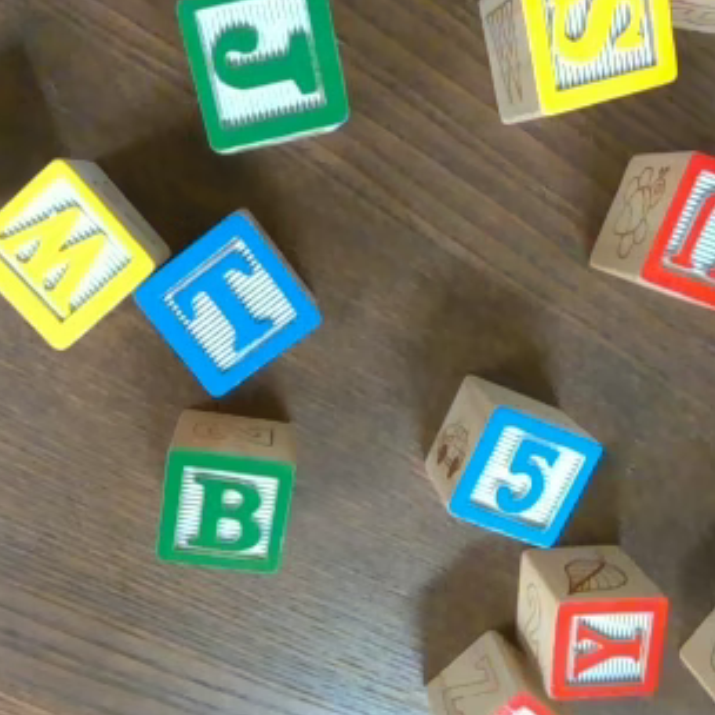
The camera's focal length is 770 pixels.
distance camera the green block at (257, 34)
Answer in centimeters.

15.3 cm

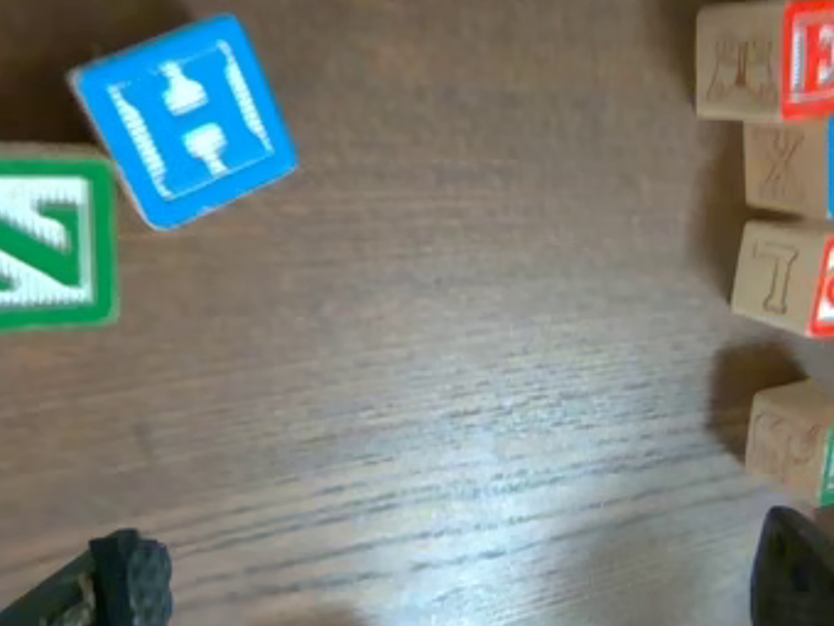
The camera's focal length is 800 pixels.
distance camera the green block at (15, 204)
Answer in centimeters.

13.3 cm

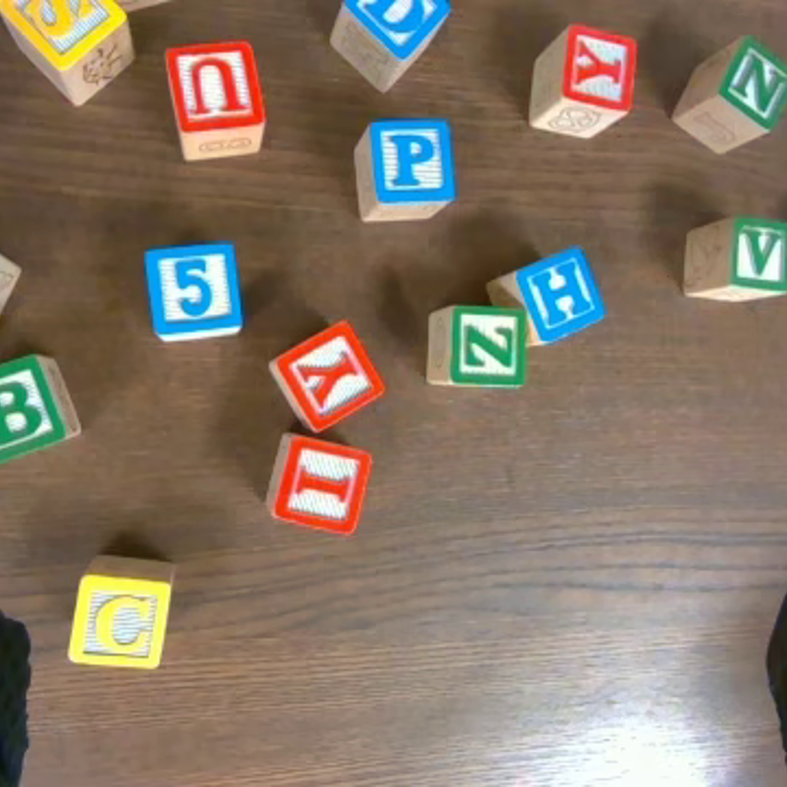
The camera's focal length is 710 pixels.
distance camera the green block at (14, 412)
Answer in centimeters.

23.2 cm

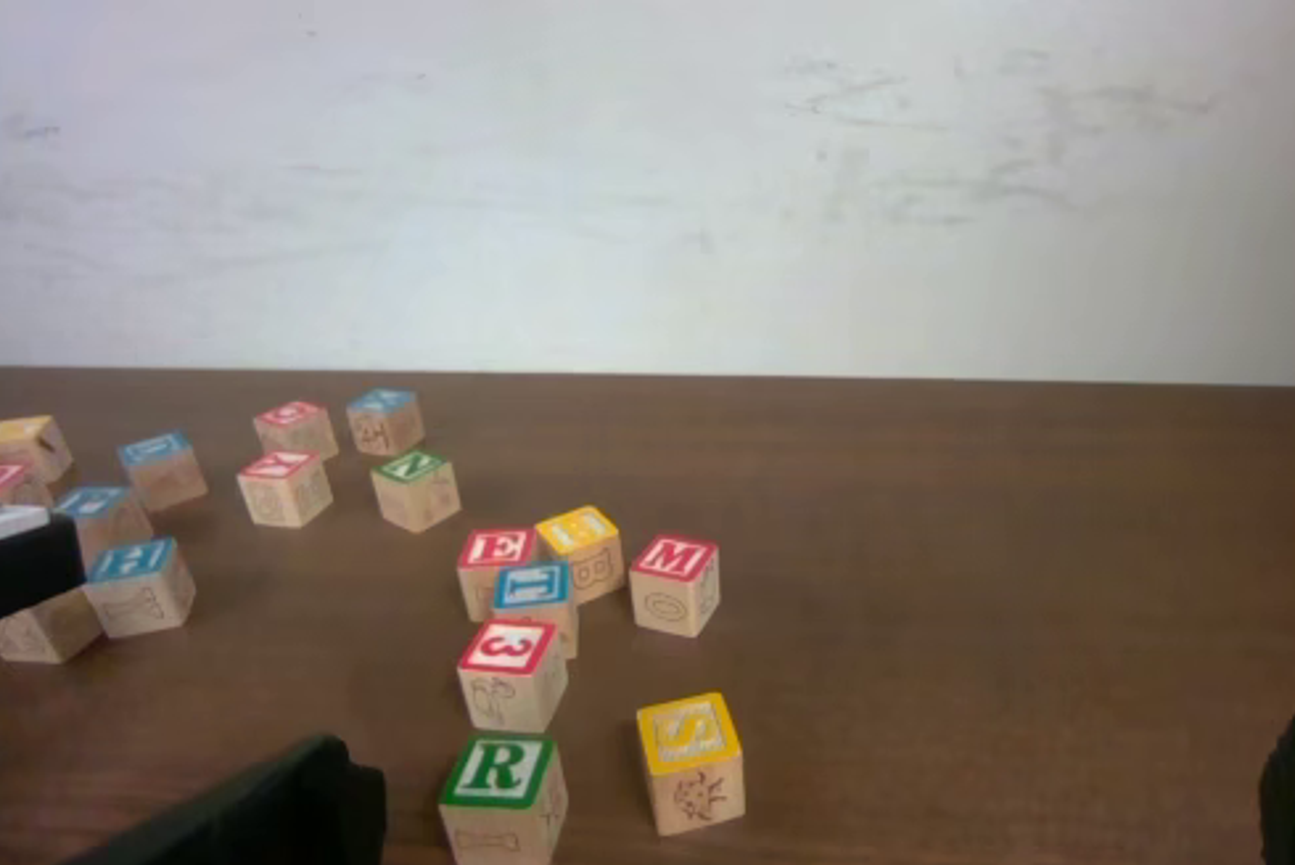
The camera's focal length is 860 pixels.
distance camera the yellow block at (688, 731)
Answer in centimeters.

28.9 cm

